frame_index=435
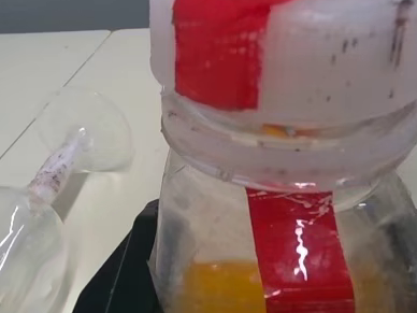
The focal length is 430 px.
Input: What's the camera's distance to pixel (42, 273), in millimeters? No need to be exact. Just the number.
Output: 235
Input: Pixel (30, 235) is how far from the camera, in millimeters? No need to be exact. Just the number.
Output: 237
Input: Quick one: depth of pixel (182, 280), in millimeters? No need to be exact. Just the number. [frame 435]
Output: 60
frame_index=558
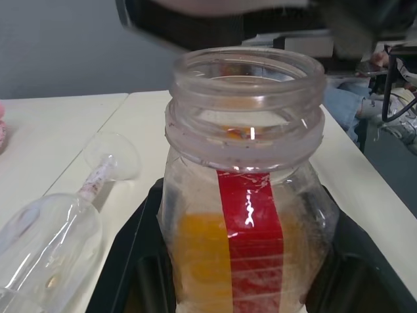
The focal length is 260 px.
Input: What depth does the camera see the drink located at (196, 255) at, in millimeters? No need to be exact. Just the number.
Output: 60
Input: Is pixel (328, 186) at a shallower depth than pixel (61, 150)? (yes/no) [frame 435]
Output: Yes
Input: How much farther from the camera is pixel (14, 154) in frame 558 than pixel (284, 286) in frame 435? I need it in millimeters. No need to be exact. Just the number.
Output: 371
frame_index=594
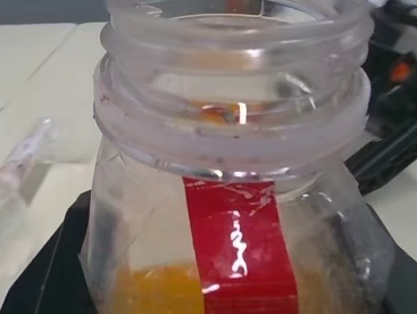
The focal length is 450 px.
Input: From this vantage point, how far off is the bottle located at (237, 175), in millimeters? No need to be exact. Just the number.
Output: 63
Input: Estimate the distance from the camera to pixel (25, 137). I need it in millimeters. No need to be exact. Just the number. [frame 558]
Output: 470
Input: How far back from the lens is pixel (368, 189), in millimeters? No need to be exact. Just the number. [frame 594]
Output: 284
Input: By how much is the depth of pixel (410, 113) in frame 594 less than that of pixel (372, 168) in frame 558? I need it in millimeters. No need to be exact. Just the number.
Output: 44
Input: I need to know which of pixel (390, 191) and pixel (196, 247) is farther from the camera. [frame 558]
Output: pixel (390, 191)
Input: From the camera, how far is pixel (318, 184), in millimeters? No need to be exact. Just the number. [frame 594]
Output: 67
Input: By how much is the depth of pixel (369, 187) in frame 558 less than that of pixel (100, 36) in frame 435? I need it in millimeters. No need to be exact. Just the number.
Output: 308
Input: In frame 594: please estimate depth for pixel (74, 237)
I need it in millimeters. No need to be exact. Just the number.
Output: 71
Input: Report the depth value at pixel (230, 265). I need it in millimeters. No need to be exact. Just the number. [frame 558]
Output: 60
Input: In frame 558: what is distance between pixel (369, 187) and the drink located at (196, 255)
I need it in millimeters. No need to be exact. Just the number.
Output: 300
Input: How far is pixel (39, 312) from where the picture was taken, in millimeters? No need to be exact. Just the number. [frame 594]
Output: 60
